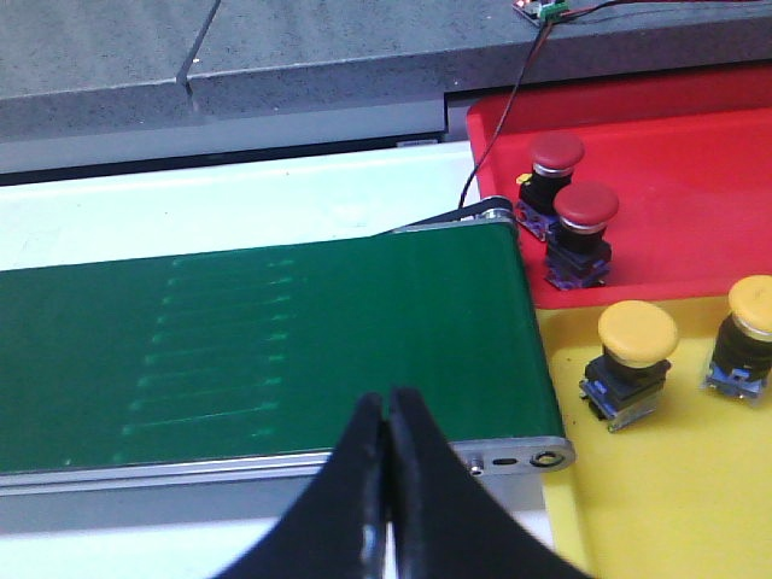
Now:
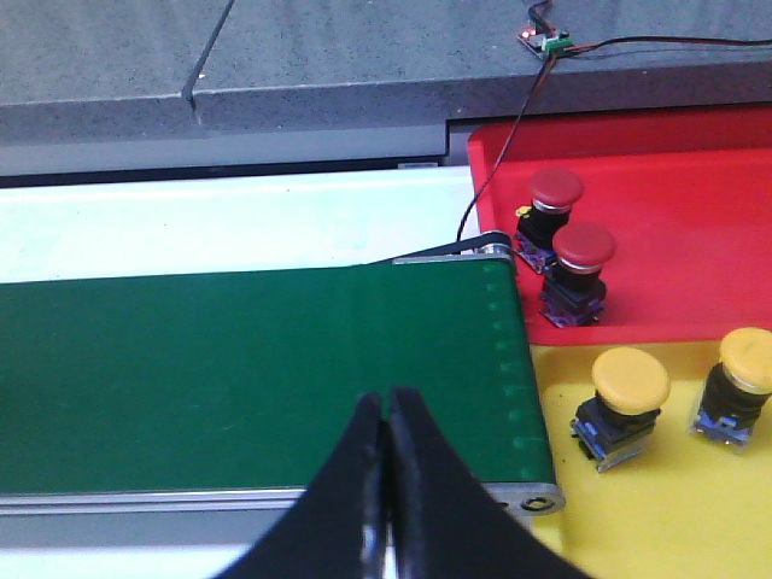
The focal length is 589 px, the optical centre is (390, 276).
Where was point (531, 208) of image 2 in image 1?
[532, 174]
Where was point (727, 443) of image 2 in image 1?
[741, 397]
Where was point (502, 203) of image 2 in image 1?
[503, 174]
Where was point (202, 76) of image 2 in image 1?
[196, 60]
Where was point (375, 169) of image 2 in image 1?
[374, 148]
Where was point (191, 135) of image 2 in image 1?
[188, 121]
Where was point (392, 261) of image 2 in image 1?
[393, 231]
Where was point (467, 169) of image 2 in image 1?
[467, 143]
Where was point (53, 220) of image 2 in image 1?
[55, 212]
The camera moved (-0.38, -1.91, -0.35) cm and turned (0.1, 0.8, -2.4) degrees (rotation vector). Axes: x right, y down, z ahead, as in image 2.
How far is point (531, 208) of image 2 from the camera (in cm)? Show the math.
Match in image 1: (532, 174)
Lens distortion: small
With the camera's turn undone = (532, 174) rotated by (-0.1, -0.8, 2.4) degrees = (527, 181)
Disparity in y = 181 - 208 = -27 px
Pixels from centre = 181 - 276 = -95 px
Depth = (focal length * move down - pixels from centre * move ahead) / disparity = (589 * (-1.91) - (-95) * (-0.35)) / (-27) = (-1124.99 - 33.25) / (-27) = -1158.24 / (-27) = 42.9 cm
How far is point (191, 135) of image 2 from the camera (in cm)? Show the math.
Match in image 1: (188, 121)
Lens distortion: small
With the camera's turn undone = (188, 121) rotated by (-0.1, -0.8, 2.4) degrees = (186, 113)
Disparity in y = 113 - 135 = -22 px
Pixels from centre = 113 - 276 = -163 px
Depth = (focal length * move down - pixels from centre * move ahead) / disparity = (589 * (-1.91) - (-163) * (-0.35)) / (-22) = (-1124.99 - 57.05) / (-22) = -1182.04 / (-22) = 53.7 cm
